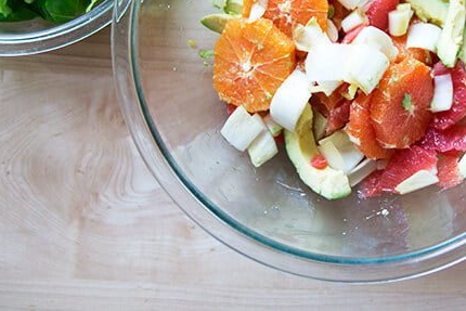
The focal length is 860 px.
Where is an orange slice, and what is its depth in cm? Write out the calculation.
Location: (251, 63)
Opposite edges: (238, 105), (263, 18)
Size in the image = √((263 - 238)² + (105 - 18)²) = 91 px
Physical size ≈ 6.5 cm
Distance = focal length · physical size / size in the image = 860 · 6.5 / 91 = 61.4 cm
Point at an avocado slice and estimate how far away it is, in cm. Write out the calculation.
Location: (307, 153)
Opposite edges: (296, 125), (335, 197)
Size in the image = √((335 - 296)² + (197 - 125)²) = 82 px
Physical size ≈ 6.0 cm
Distance = focal length · physical size / size in the image = 860 · 6.0 / 82 = 62.9 cm
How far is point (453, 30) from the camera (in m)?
0.63
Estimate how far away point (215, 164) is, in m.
0.64
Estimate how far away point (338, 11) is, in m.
0.64
